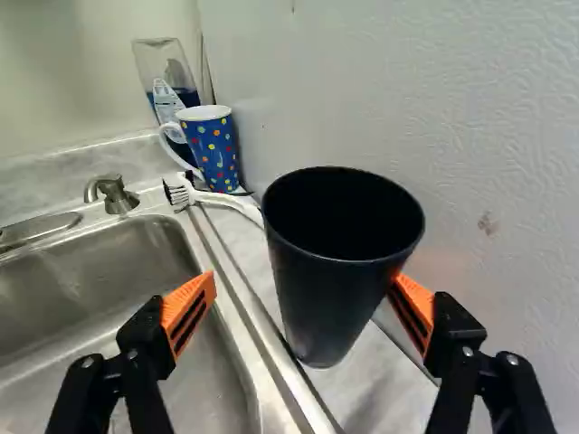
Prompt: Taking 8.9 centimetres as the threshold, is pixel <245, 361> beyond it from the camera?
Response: Yes.

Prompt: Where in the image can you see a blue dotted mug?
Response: <212, 149>

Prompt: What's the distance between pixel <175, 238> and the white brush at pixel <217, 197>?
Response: 10.3 centimetres.

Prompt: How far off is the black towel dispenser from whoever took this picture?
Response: No black towel dispenser in view, so I can't say.

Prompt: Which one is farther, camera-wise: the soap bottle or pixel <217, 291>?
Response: The soap bottle.

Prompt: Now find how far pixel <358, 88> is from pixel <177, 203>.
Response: 33.8 centimetres.

